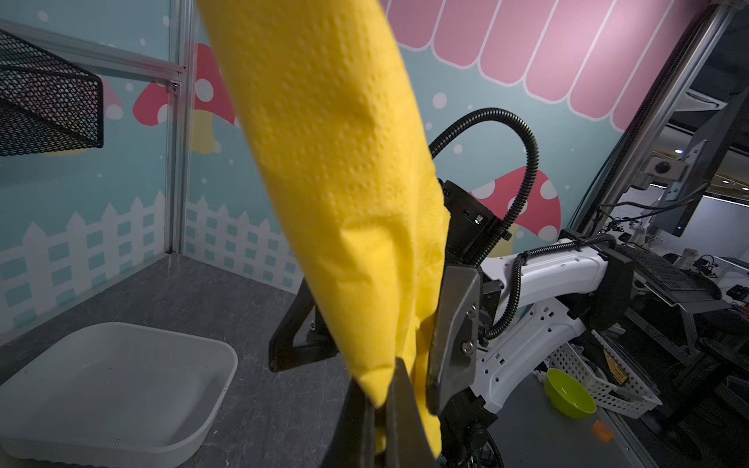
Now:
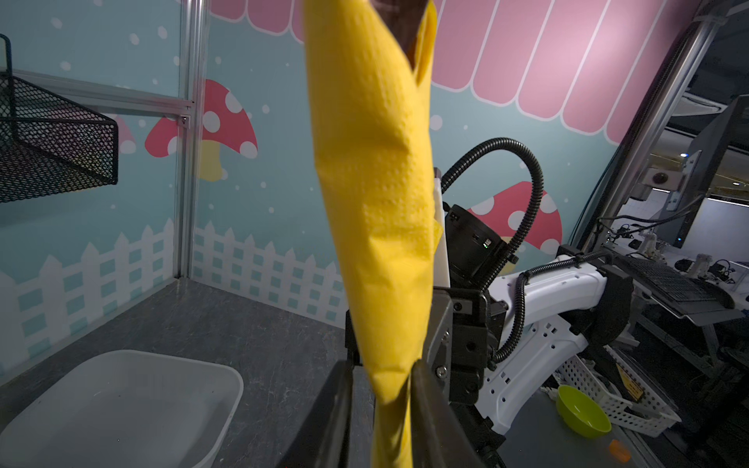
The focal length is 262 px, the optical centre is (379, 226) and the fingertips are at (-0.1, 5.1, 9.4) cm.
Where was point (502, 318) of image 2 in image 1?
[496, 296]
